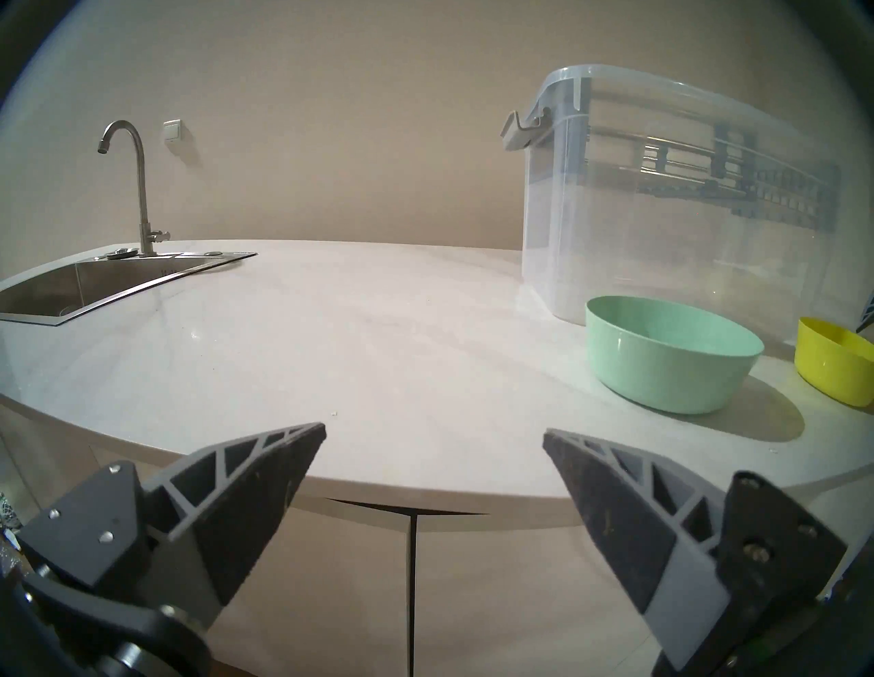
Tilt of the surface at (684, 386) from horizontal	74°
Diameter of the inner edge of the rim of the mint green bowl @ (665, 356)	4.4 inches
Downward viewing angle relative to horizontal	22°
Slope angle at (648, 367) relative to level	73°
